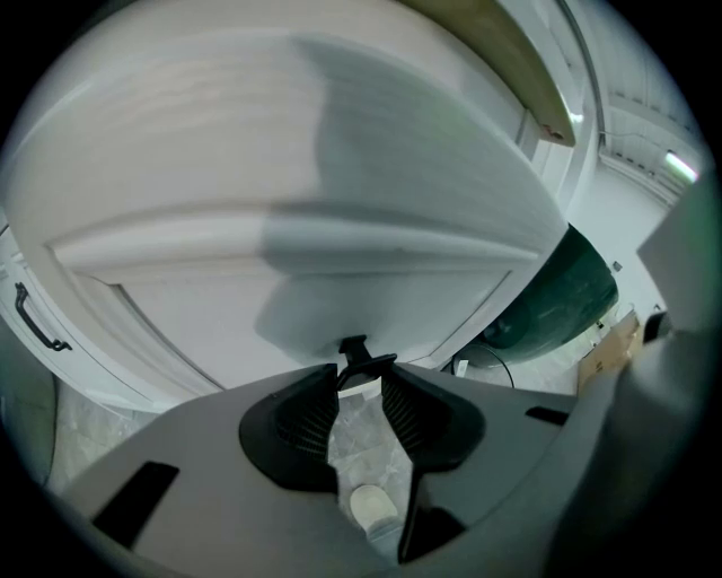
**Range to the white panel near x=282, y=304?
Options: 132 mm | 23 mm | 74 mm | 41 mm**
74 mm

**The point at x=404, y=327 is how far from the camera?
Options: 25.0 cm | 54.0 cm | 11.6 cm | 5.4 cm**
11.6 cm

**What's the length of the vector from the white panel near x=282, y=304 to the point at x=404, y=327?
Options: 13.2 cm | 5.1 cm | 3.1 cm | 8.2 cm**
8.2 cm

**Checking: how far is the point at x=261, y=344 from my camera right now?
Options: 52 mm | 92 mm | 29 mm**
92 mm

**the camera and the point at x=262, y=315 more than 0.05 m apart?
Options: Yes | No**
Yes

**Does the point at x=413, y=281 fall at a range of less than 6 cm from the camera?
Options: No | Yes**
No

